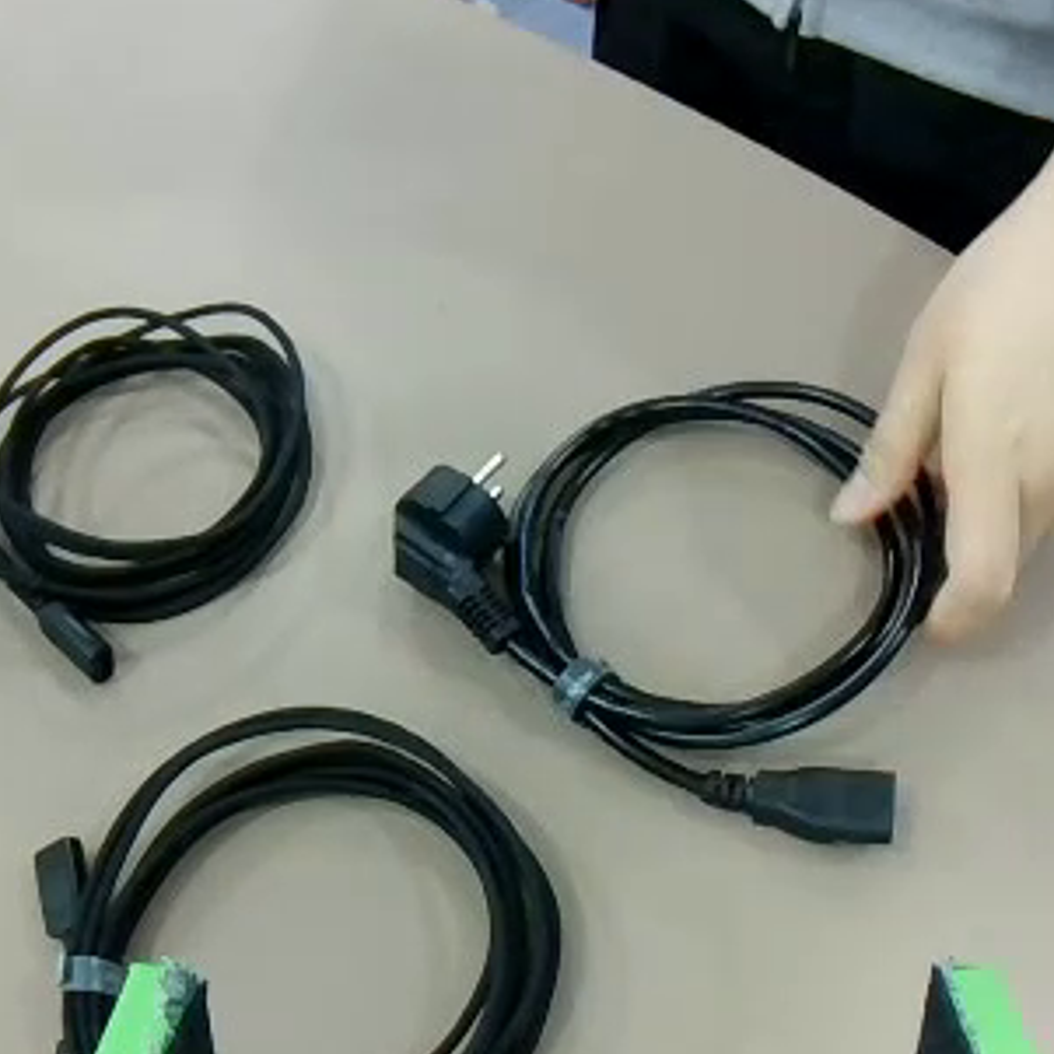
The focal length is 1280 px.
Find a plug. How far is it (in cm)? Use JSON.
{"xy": [453, 527], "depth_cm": 42.1}
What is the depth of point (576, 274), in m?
0.515
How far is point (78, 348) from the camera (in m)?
0.491
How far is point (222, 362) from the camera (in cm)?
48.8
